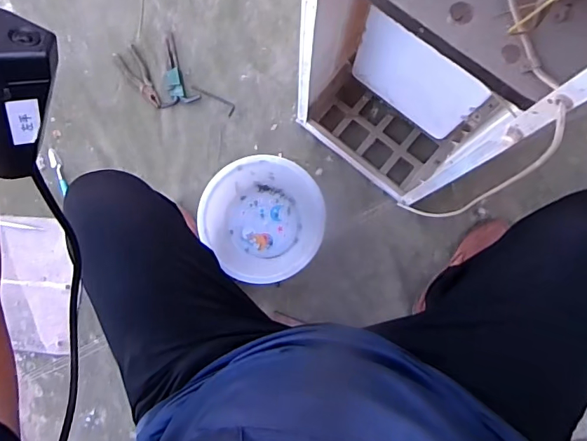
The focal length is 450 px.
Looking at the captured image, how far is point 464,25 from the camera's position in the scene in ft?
1.42

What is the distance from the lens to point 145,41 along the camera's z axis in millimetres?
1040

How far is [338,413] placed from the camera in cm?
35.1

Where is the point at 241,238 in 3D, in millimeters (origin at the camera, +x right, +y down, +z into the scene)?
(-112, 38, 958)

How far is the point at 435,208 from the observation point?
0.95m

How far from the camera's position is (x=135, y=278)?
499mm

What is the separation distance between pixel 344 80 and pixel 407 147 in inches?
7.46

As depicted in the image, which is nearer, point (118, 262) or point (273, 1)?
point (118, 262)

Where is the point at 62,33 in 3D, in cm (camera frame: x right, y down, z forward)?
(-55.4, -44.9, 104.4)

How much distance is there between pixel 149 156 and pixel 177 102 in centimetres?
13.9

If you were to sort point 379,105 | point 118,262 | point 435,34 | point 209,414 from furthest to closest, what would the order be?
point 379,105 → point 118,262 → point 435,34 → point 209,414

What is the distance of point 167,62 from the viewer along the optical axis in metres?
1.02

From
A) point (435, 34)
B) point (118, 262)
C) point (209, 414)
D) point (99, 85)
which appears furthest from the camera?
point (99, 85)

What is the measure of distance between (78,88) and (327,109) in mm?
581

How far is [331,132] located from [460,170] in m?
0.38

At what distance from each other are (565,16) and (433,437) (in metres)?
0.35

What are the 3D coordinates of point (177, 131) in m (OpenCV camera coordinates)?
(-0.266, -0.202, 1.007)

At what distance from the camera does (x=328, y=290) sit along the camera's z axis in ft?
3.14

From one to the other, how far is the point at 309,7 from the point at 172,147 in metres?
0.55

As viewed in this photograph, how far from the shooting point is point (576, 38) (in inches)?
15.09

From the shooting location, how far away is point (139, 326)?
0.49 m

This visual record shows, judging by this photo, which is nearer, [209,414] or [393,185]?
[209,414]
